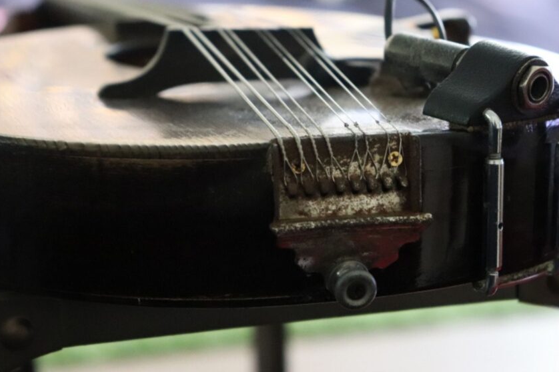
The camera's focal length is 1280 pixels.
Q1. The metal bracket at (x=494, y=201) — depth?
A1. Depth: 0.338 m.

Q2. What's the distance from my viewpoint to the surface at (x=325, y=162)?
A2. Roughly 0.332 m.

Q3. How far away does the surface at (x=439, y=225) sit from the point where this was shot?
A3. I'd estimate 0.341 m.

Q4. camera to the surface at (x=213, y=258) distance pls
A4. Looks like 0.337 m.

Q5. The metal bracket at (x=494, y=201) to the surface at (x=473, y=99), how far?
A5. Just about 0.028 m.

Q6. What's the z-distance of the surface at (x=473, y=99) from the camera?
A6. About 0.336 m.

